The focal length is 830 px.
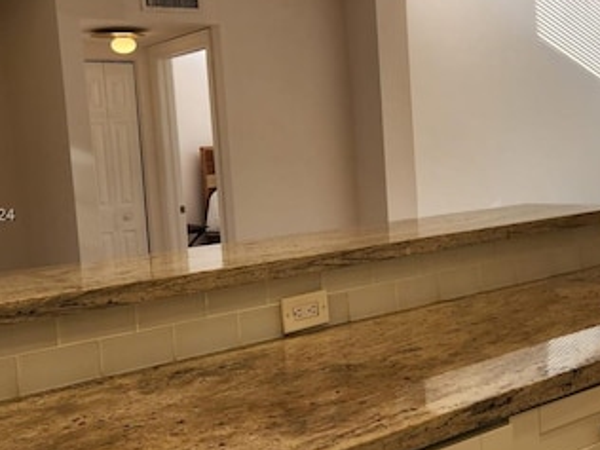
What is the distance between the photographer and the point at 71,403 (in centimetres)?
149

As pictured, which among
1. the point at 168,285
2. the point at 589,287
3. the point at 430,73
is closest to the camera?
the point at 168,285

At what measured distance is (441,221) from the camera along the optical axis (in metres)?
2.48

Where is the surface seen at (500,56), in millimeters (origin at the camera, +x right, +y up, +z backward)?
(1631, 1376, -6637)

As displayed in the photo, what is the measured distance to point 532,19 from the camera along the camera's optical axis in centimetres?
688

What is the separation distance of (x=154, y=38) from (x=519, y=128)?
308 centimetres

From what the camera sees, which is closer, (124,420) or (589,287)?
(124,420)

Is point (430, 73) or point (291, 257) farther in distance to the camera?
point (430, 73)

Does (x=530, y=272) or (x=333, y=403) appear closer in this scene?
(x=333, y=403)

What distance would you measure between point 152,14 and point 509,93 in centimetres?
323

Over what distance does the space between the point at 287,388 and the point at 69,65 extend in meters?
3.45

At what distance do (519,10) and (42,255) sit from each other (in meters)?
4.17

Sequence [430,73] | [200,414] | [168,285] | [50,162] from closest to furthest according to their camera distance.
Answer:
1. [200,414]
2. [168,285]
3. [50,162]
4. [430,73]

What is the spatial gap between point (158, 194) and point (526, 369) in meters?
4.50

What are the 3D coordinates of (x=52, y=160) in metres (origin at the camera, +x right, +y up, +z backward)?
(-1.40, 0.37, -4.91)

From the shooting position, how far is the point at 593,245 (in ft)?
8.20

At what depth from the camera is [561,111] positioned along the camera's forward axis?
23.6 ft

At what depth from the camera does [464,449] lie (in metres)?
1.31

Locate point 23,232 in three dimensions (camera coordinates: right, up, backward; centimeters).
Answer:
(-177, -5, -557)

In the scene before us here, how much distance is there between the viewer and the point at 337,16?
543cm

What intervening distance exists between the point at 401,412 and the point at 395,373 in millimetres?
232

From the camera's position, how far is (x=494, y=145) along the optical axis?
6611 mm

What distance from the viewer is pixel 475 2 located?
21.1 ft
